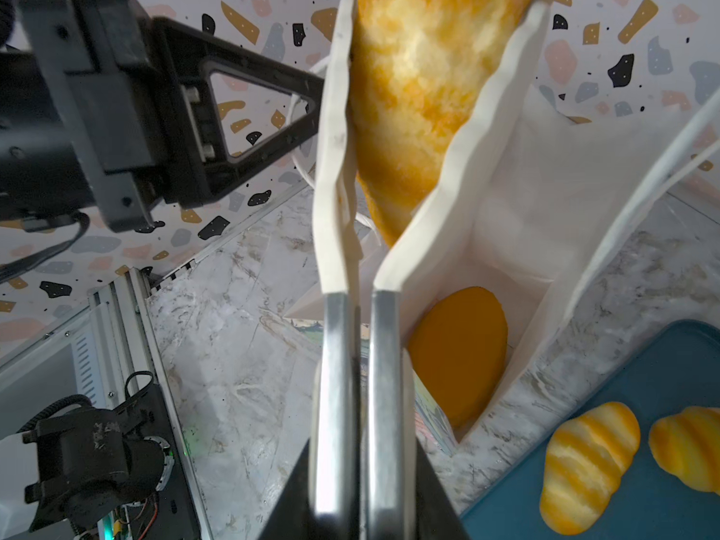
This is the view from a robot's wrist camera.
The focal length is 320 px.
Query: Please report the distance between the lens and the spot at (342, 286). [meters] Just the number.
Result: 0.082
Query: Please report the distance between the lens and the spot at (282, 262). [meters] Just the number.
Result: 0.516
Query: Please report the distance between the lens and the spot at (69, 142). [meters] Just the number.
Result: 0.117
Query: Please report the distance between the lens and the spot at (699, 245). [meters] Just the number.
Result: 0.394
Query: Please report the distance between the lens and the spot at (129, 246). [meters] Just the number.
Result: 0.548
Query: Please report the distance between the lens and the spot at (265, 323). [meters] Just the number.
Result: 0.476
Query: Would you say the spot at (20, 344) sits under 1 metre away from the camera? True or false?
Result: True.
Query: What's the distance between the spot at (129, 246) and the spot at (342, 286) (meters)? Just the number.
Result: 0.606
